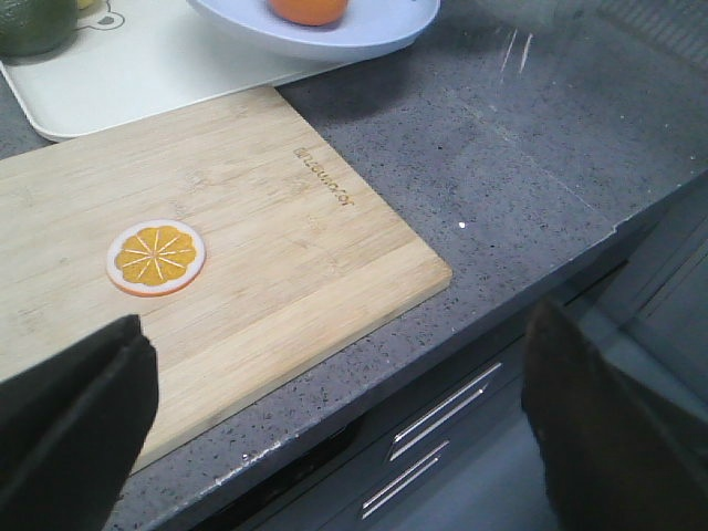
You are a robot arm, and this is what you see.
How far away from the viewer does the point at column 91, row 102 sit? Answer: 0.444 m
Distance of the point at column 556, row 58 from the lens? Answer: 0.580 m
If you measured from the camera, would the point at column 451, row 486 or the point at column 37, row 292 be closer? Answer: the point at column 37, row 292
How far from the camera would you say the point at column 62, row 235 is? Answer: 0.338 m
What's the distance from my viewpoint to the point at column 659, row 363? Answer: 1.213 m
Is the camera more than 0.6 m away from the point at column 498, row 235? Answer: no
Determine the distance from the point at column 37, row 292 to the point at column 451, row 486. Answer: 0.954 m
